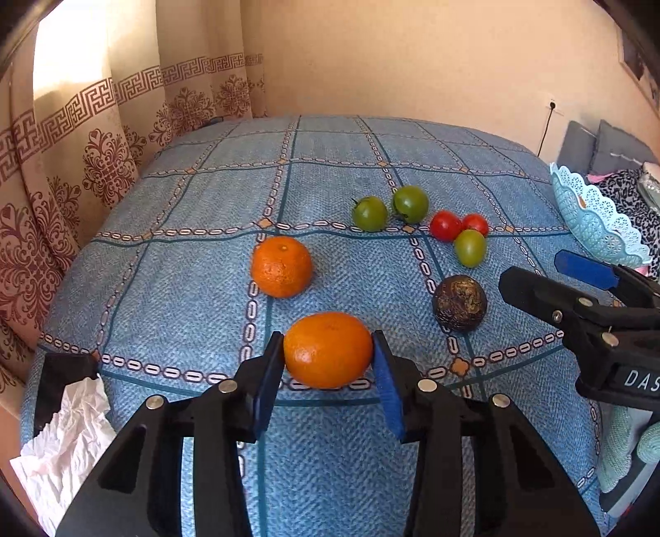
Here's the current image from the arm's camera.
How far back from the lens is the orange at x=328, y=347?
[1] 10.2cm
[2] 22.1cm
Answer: 1
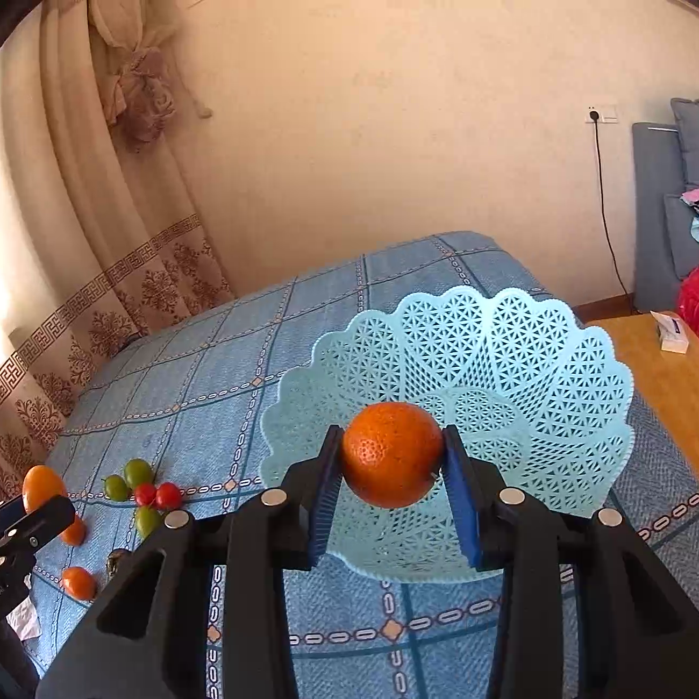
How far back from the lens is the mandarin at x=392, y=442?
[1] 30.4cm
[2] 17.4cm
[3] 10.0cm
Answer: 3
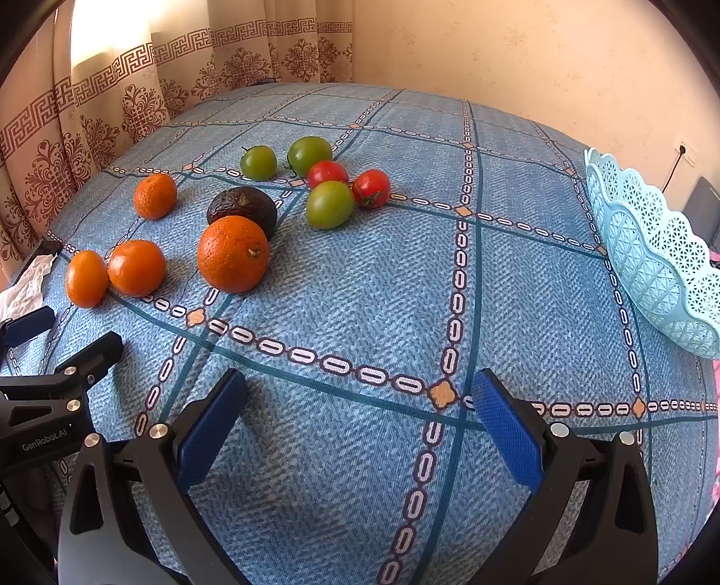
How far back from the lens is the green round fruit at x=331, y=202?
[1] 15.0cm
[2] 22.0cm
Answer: 1
